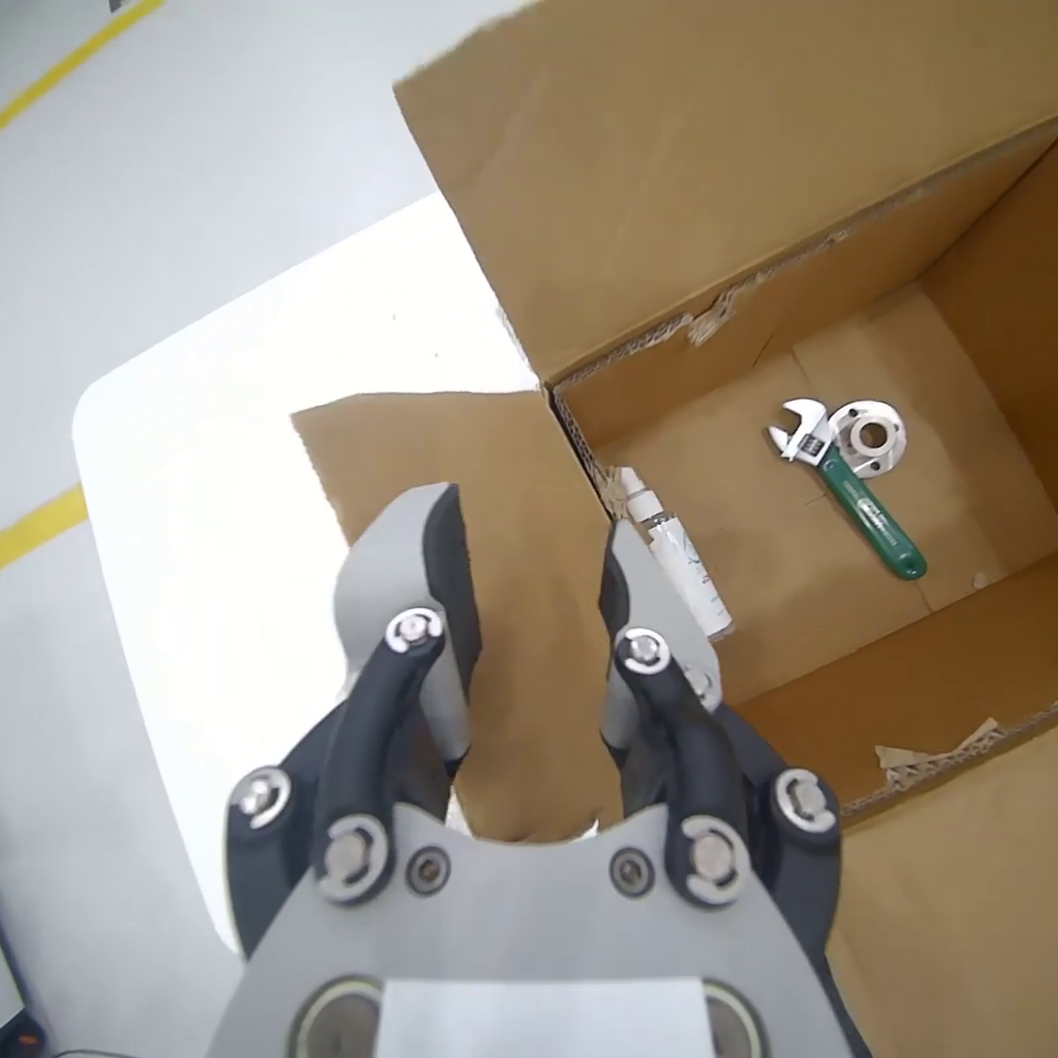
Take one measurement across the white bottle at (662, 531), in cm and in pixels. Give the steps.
Actual size ~ 13.6 cm
Edge pixels: (625, 467), (723, 635)
Size in the image = sqrt((723 - 625)**2 + (635 - 467)**2) = 194 px
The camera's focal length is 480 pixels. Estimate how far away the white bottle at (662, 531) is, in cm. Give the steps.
Depth = focal length * actual size / size in the image = 480 * 13.6 / 194 = 33.6 cm
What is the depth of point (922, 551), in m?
0.337
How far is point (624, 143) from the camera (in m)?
0.171
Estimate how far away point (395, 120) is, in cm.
110.8
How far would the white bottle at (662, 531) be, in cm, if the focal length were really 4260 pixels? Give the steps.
Depth = focal length * actual size / size in the image = 4260 * 13.6 / 194 = 298.6 cm
